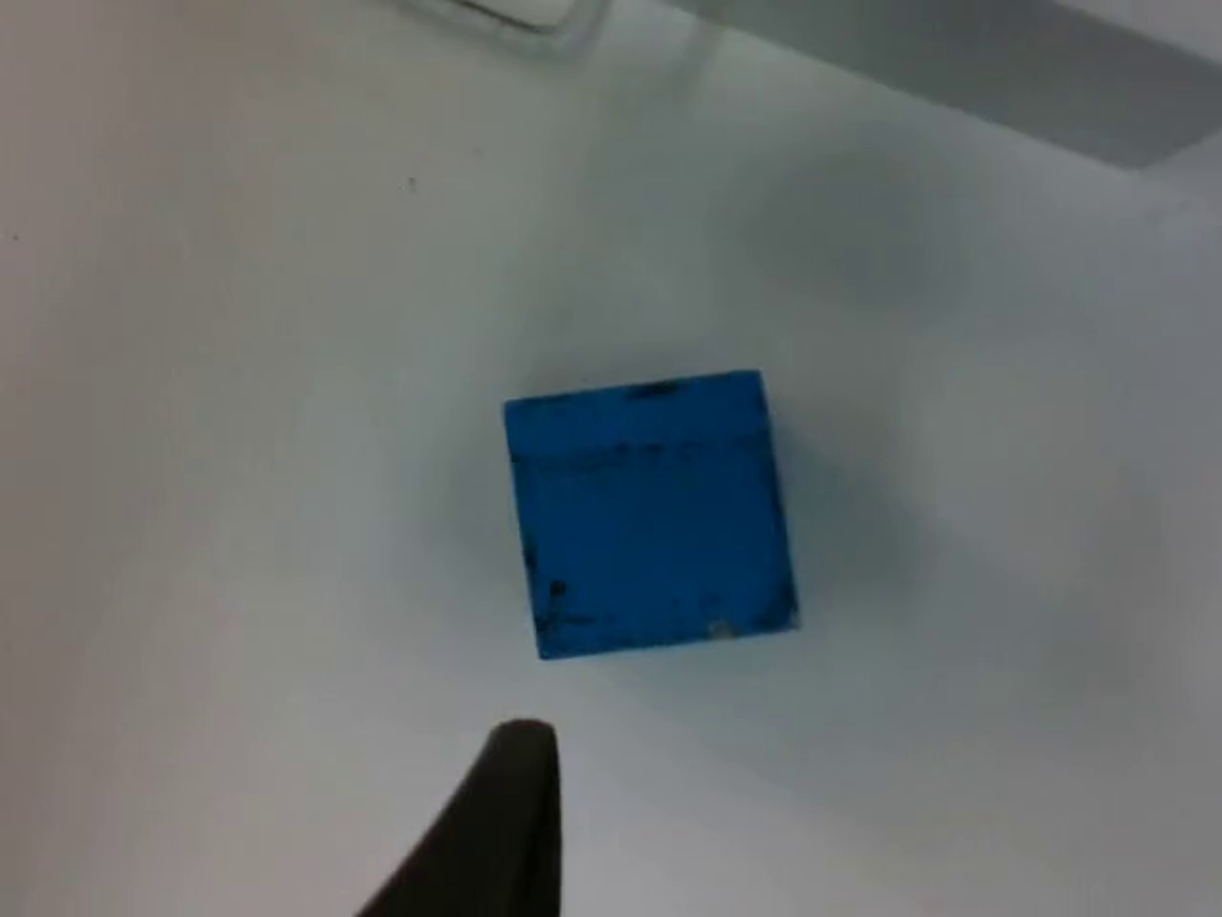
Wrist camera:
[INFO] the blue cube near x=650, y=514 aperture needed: 4.8 centimeters
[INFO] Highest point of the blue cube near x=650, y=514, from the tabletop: 5.0 centimeters
